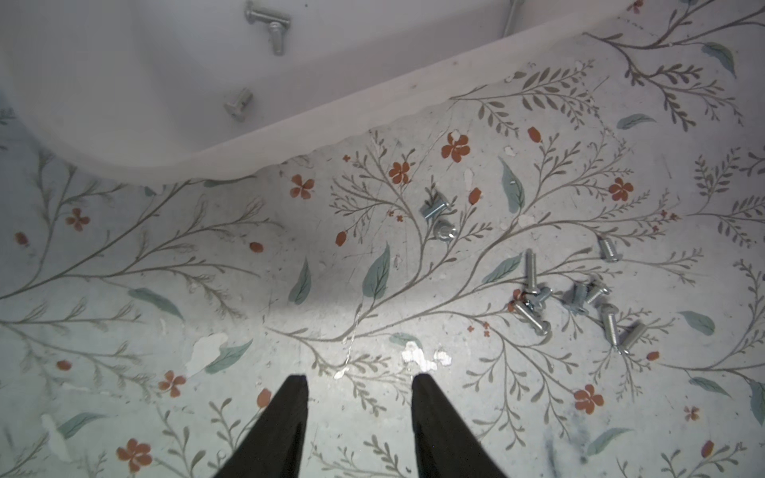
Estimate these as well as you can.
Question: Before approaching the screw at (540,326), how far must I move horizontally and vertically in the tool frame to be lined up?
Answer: right by 10.2 centimetres / down by 2.6 centimetres

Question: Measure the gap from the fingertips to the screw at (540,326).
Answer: ~11.9 centimetres

